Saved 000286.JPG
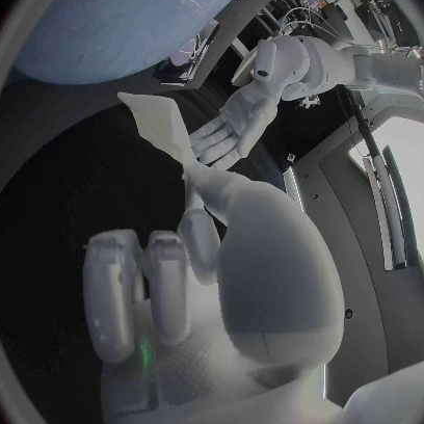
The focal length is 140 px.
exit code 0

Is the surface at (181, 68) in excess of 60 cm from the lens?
nope

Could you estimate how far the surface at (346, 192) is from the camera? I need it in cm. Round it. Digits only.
136

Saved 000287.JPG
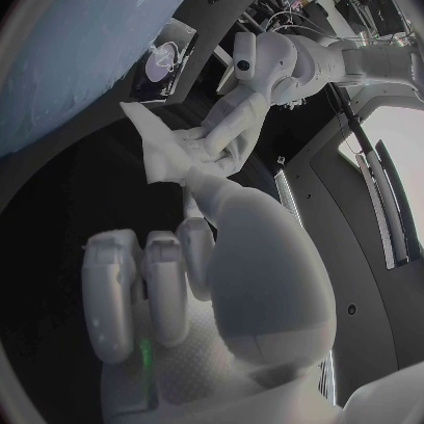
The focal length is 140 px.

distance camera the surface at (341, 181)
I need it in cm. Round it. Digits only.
142

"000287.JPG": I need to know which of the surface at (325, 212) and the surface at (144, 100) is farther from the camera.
surface at (325, 212)

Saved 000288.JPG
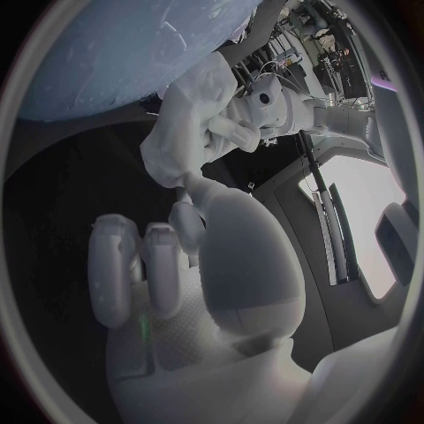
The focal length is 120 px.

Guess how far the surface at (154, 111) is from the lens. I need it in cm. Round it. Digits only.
33

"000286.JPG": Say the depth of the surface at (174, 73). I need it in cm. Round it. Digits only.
33

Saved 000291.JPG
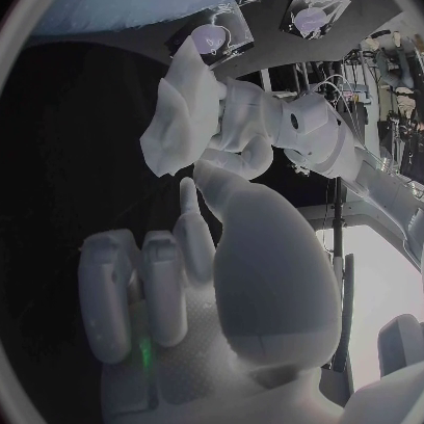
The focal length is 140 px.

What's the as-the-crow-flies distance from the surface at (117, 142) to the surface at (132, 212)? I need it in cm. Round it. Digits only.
24

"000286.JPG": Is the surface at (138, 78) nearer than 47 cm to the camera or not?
yep

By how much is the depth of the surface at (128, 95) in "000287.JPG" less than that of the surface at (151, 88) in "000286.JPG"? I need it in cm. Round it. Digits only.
6

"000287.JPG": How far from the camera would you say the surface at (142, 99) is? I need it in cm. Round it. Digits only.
31

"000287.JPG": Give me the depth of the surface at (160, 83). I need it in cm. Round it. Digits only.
32

